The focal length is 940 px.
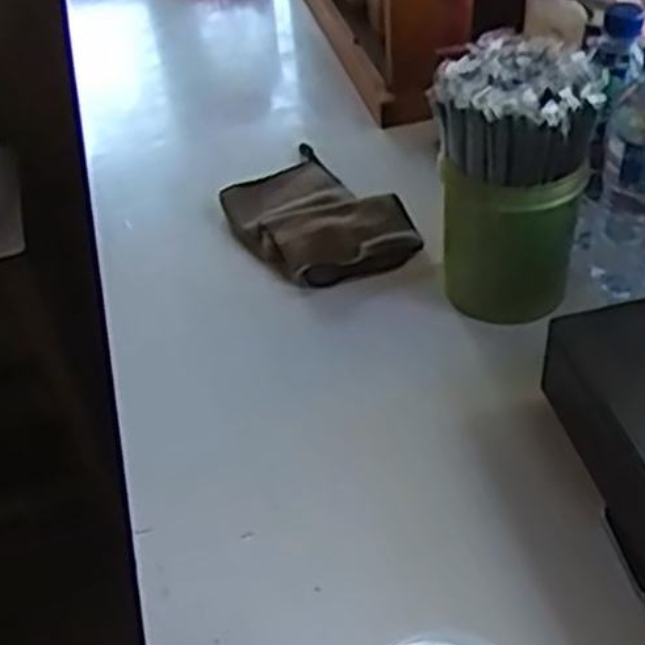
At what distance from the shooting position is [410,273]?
0.846m

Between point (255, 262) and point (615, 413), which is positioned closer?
point (615, 413)

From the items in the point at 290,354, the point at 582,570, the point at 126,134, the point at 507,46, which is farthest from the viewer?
the point at 126,134

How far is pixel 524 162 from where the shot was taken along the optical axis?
685 mm

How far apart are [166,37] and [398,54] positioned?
1.237 ft

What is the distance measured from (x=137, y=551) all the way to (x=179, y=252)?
11.96 inches

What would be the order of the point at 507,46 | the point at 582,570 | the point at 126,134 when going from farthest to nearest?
1. the point at 126,134
2. the point at 507,46
3. the point at 582,570

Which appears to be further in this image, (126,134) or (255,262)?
(126,134)

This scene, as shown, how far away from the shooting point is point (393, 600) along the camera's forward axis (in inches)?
24.74

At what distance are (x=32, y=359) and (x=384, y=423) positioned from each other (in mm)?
854

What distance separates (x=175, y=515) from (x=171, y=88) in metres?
0.588

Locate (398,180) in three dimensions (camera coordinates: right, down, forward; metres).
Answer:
(0.085, -0.158, 1.042)

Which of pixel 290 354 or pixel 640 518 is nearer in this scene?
pixel 640 518

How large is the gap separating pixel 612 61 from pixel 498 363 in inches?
10.06

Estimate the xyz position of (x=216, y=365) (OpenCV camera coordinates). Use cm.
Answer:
(-8.7, 3.6, 78.6)

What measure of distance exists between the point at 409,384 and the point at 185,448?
0.608 ft

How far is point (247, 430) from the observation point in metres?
0.739

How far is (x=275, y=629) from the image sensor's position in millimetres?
618

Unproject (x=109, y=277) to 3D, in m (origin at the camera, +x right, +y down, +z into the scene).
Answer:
(-0.186, -0.039, 0.843)

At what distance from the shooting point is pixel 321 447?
28.72 inches

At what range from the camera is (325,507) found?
0.688 m

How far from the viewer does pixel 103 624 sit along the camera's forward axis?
1.623m

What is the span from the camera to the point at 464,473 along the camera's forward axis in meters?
0.702
